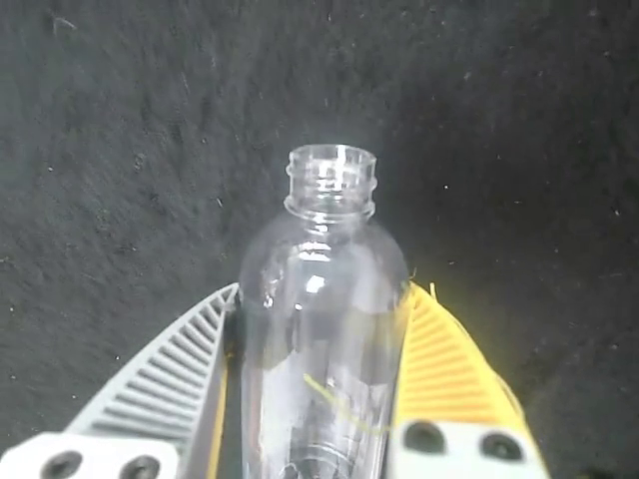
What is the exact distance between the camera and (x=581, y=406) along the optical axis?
18.7 centimetres

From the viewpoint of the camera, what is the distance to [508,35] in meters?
0.145

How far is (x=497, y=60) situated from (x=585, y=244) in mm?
75

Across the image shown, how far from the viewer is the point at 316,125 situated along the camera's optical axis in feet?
0.516

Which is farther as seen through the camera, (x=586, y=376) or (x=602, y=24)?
(x=586, y=376)

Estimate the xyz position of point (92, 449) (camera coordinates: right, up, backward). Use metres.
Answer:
(-0.034, -0.034, -0.072)

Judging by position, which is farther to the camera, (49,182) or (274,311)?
(49,182)

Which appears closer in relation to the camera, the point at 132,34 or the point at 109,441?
the point at 109,441

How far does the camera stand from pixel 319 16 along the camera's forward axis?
0.478 feet

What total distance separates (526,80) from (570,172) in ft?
0.118

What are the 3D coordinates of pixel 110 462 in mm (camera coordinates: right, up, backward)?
(-30, -35, -70)

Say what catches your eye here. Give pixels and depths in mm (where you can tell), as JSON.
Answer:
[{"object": "black tabletop", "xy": [120, 120], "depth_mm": 161}, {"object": "clear bottle", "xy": [324, 249]}]

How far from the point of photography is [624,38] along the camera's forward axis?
0.143m

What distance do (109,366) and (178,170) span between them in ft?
0.308

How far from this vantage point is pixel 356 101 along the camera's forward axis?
154mm

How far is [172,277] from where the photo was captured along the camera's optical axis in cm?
18.0

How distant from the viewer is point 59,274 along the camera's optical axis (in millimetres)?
183
